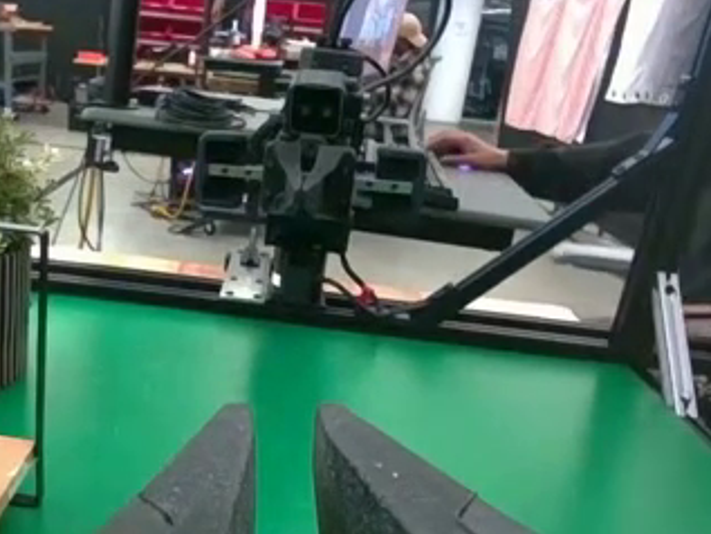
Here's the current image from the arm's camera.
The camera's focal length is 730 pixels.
**From where this photo was taken, how far away is point 377,5? A rough figure will do.**
123 cm

**Which of point 281,247 or point 162,360 is the shorter distance from the camera?**
Point 162,360

**Camera-to-point 270,252 range? A rough figure will do.**
91 cm

**Depth reading at point 185,113? A rough figure will do.**
122 cm

